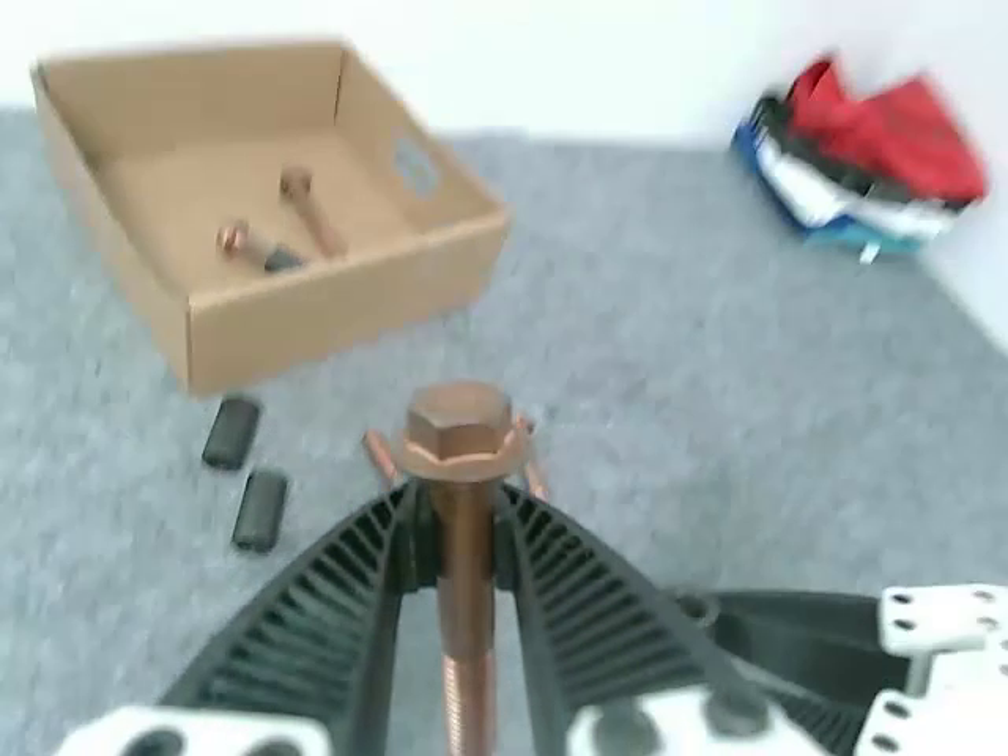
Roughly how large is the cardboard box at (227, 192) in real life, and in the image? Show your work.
Physical span ≈ 20.1 cm
Edges: (94, 242), (414, 123)
Apparent span = √((414 − 94)² + (242 − 123)²) = 341 px
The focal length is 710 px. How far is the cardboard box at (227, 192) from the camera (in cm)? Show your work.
Depth = focal length × physical span / apparent span = 710 × 20.1 / 341 = 41.9 cm
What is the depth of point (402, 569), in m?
0.112
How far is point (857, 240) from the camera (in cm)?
65.0
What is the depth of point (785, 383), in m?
0.511
